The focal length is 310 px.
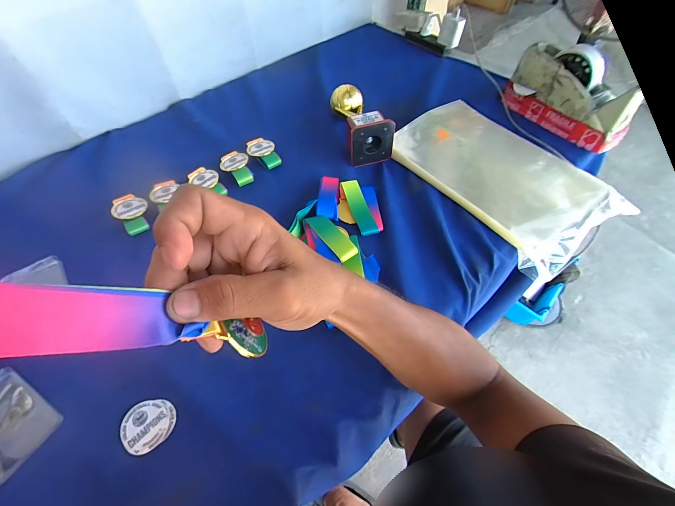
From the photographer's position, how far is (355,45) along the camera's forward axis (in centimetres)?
76.8

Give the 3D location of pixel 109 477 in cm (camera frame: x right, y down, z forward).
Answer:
(-21.3, 21.0, 29.2)

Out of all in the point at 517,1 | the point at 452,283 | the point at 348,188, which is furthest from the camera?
the point at 517,1

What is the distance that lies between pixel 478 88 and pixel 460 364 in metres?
0.598

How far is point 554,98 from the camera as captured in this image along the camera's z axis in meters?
0.527

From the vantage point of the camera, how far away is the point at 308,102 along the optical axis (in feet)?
2.006

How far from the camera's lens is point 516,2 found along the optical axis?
68.71 inches

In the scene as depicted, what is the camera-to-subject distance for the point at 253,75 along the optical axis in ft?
2.344

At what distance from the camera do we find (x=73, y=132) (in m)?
0.556

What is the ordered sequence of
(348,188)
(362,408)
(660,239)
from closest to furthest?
1. (362,408)
2. (348,188)
3. (660,239)

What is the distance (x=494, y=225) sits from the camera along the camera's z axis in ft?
1.446

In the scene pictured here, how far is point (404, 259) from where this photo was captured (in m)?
0.419

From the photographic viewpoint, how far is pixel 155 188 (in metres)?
0.489

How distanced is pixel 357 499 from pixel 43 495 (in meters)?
0.676

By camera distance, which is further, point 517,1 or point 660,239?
point 517,1

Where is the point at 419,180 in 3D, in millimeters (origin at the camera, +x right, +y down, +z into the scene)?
(132, -117, 505)

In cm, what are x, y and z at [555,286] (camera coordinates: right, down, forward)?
(80.7, 12.3, 115.4)

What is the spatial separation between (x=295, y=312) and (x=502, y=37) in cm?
209.0

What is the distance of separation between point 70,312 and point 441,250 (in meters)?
0.388

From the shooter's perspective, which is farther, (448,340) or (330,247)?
(330,247)

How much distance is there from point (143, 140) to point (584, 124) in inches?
29.49

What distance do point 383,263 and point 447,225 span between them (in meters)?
0.115

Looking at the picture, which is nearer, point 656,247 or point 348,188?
point 348,188
